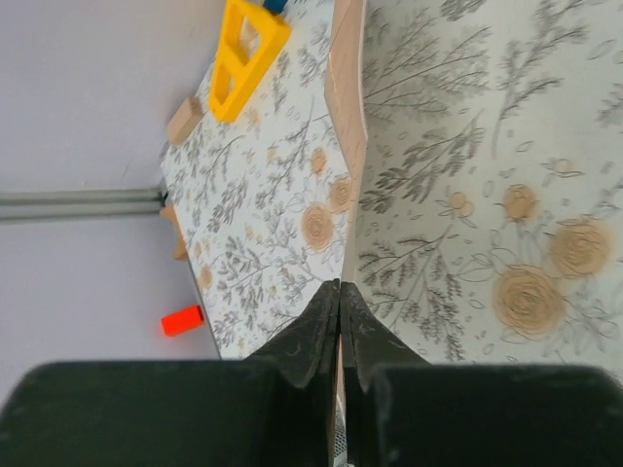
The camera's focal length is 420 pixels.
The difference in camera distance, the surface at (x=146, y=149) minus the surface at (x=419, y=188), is 30.1cm.
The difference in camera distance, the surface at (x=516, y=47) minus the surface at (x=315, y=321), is 11.7cm.
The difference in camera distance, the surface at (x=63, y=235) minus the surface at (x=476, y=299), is 33.6cm.
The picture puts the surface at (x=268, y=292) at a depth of 42.5cm.
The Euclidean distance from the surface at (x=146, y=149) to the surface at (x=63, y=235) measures 16.1cm.
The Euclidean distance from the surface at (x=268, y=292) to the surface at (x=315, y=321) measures 32.8cm.
